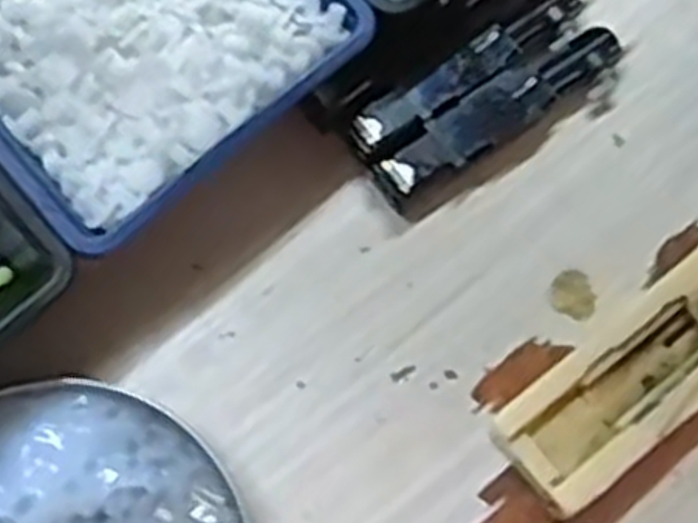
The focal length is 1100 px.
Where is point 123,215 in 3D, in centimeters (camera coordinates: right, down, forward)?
(-8.2, -1.7, 39.4)

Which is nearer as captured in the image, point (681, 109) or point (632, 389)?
point (632, 389)

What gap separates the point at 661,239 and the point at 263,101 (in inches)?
6.91

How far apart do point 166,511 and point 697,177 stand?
256mm

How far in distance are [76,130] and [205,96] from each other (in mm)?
50

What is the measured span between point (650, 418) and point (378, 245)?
0.403 ft

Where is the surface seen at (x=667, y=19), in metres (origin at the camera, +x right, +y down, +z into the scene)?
(0.138, -0.105, 0.475)

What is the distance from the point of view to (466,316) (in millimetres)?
445

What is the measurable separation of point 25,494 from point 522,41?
26.9 cm

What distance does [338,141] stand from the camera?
459mm

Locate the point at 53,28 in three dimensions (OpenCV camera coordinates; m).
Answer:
(-0.111, -0.088, 0.405)

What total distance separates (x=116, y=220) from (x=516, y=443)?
0.168m

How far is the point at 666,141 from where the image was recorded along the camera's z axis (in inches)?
18.55

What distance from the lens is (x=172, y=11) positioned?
417mm

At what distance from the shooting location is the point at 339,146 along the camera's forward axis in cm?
46.0

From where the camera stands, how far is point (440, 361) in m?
0.440

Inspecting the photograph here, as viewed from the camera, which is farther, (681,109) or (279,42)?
(681,109)

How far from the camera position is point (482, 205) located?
45.8 cm

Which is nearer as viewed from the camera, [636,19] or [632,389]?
[632,389]

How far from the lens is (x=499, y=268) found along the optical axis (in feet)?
1.477

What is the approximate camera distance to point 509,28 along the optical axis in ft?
1.540
